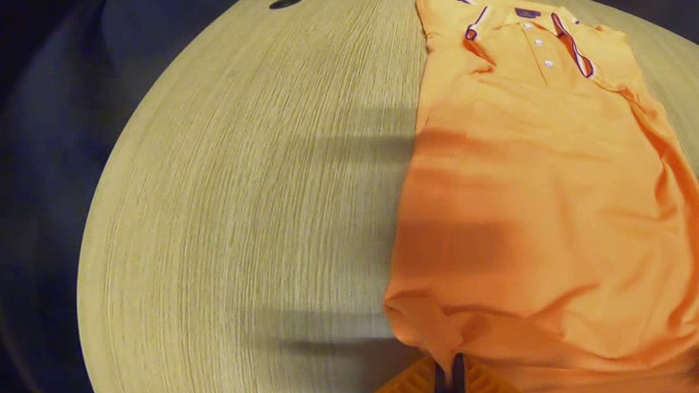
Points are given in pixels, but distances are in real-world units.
Tell me the distance between the spot at x=452, y=304 and the spot at x=354, y=92. A rough figure will do. Answer: That's roughly 21 cm.
Say the depth of the spot at x=429, y=192. A rough figure will do. Answer: The spot at x=429, y=192 sits about 19 cm away.
Based on this photo, what's the distance between the spot at x=429, y=192 and the spot at x=500, y=259? A rough figure will do. Answer: Best guess: 7 cm.
Tell me how far into the scene the spot at x=468, y=66 sits, measured from the camera. A rough figure will do. Answer: Looks like 25 cm.
Quick one: depth of the spot at x=500, y=259? A rough figure will do. Answer: The camera is 16 cm from the spot at x=500, y=259.
What's the range from the camera to the spot at x=354, y=92? A rough figure will do. Answer: It's 27 cm away.
Check whether the distance from the camera to the spot at x=694, y=142 is below 44 cm. Return a boolean. Answer: true
The spot at x=498, y=206 and the spot at x=452, y=304: which is further from the camera? Answer: Probably the spot at x=498, y=206.
